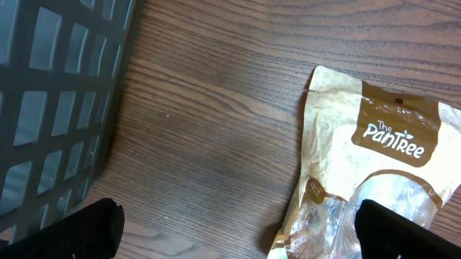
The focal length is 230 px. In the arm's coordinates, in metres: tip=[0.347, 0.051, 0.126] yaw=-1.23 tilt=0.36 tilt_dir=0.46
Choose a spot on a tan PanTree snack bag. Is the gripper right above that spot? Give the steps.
Tan PanTree snack bag: pixel (382, 135)
Spot straight below the gripper: (236, 150)
Offset right in the image ≈ 0.121 m
Offset up in the image ≈ 0.021 m
Image right, in the arm's axes = (cos(yaw), sin(yaw)) = (cos(-1.23), sin(-1.23)) = (0.334, -0.942)
Image up, in the arm's axes = (-sin(yaw), cos(yaw)) = (0.942, 0.334)
Move = offset right × image right + offset up × image up = 0.121 × (0.334, -0.942) + 0.021 × (0.942, 0.334) = (0.060, -0.107) m
Goal = tip + move = (0.347, 0.051) + (0.060, -0.107) = (0.407, -0.056) m
Length of the move = √(0.060² + (-0.107)²) = 0.123 m
Lined up (within 0.02 m)? 0.123 ≥ 0.02, so no
